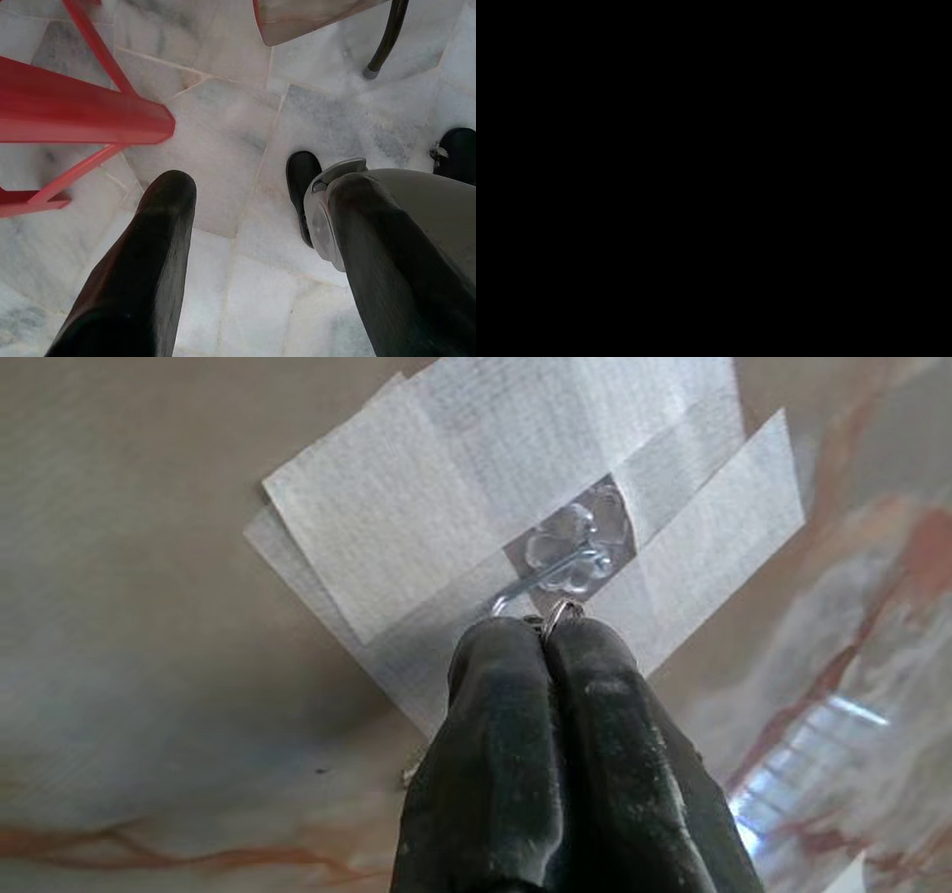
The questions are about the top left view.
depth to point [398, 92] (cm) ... 59.1
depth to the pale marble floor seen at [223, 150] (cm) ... 63.8
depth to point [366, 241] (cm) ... 7.5
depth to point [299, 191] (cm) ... 59.3
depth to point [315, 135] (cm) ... 61.7
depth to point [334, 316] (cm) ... 65.2
